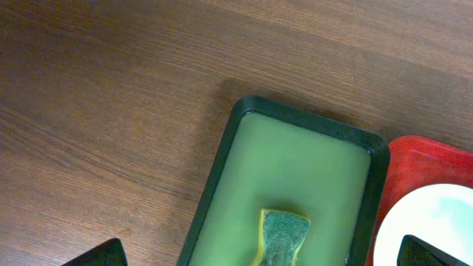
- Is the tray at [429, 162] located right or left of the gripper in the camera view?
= right
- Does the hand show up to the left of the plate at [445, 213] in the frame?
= Yes
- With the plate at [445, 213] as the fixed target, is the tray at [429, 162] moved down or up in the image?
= down
